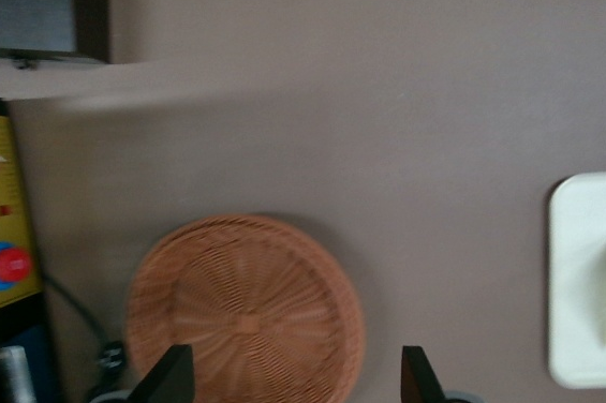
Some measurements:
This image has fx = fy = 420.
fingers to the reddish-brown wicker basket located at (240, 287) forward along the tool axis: 35.6 centimetres
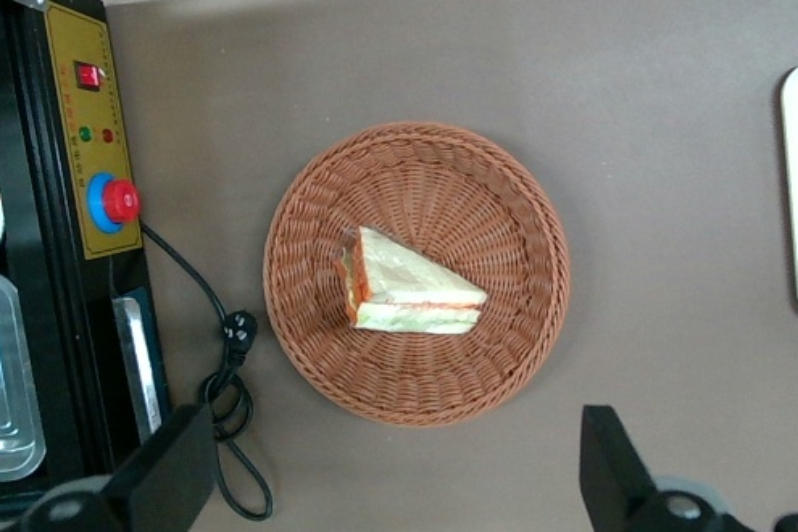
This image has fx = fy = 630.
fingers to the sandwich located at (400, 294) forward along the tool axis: 36.4 centimetres
